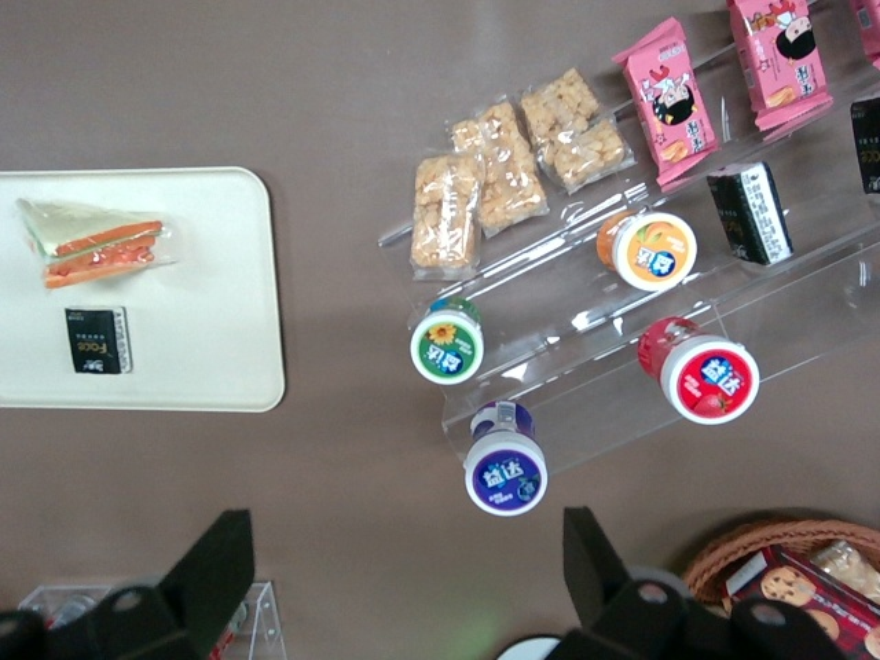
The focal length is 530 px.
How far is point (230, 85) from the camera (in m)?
0.531
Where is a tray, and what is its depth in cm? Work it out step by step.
Position in the image: (202, 312)
Edges: (142, 171), (142, 409)
Size in pixels = 409 - 171 = 238 px
Real size ~ 26.9 cm
Depth = focal length * real size / size in pixels = 530 * 26.9 / 238 = 59.9 cm
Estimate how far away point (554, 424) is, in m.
0.584
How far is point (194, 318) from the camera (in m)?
0.587
